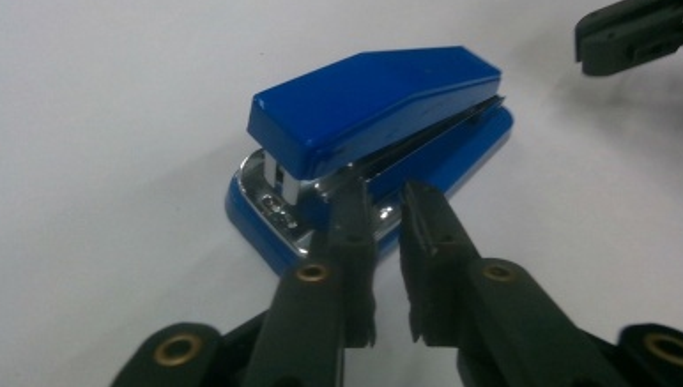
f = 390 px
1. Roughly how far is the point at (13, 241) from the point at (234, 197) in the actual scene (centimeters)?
7
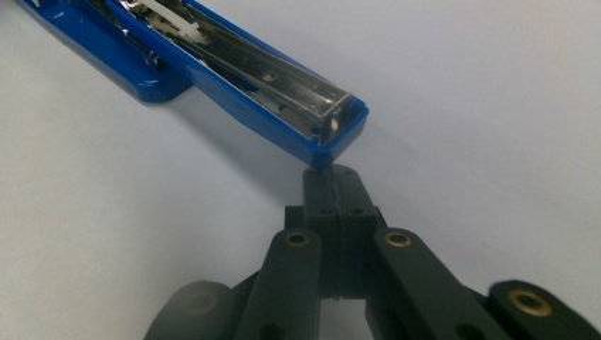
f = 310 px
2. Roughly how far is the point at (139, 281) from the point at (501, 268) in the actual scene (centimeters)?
12
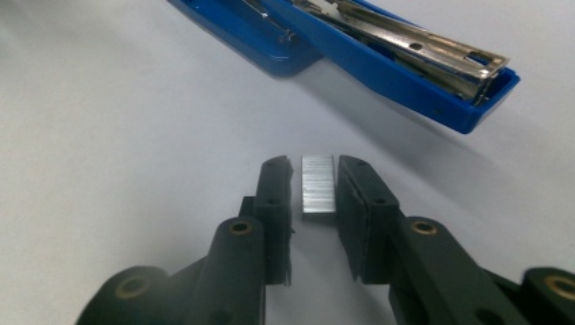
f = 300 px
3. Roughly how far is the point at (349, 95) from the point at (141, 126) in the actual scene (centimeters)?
10
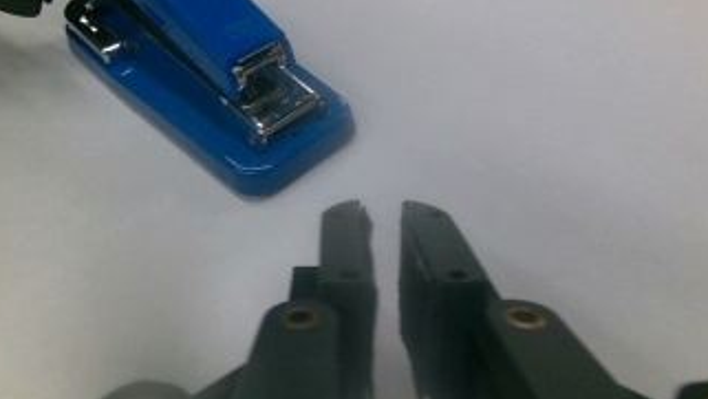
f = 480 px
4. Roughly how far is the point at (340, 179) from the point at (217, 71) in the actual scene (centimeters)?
5
